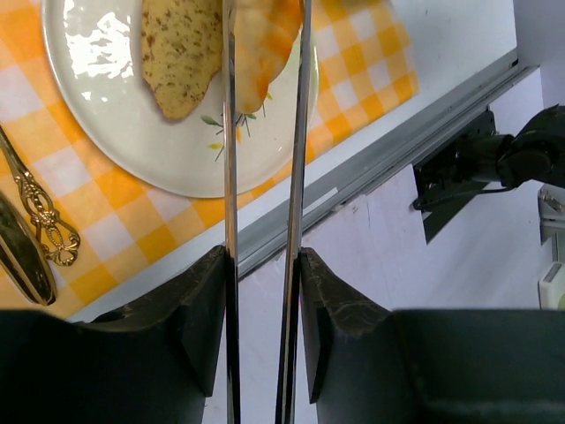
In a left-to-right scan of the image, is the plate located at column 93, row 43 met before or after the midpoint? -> before
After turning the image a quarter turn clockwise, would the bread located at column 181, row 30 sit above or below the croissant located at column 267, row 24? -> above
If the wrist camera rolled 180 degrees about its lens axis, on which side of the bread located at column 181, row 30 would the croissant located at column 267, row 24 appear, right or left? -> left
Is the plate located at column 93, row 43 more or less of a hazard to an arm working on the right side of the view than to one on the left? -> less
